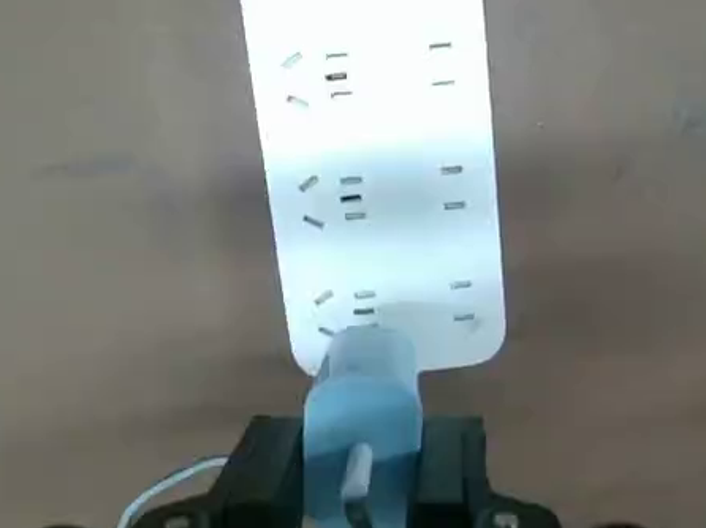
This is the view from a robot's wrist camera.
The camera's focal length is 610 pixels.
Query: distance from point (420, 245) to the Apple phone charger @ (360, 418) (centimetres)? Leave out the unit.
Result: 9.6
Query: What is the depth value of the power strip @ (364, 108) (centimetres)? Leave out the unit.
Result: 20.8
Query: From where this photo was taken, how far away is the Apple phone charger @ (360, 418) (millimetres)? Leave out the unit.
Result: 132
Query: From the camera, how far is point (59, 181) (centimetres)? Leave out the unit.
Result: 24.1
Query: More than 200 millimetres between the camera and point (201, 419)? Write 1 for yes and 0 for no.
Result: 1
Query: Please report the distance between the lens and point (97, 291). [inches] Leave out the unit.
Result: 9.9
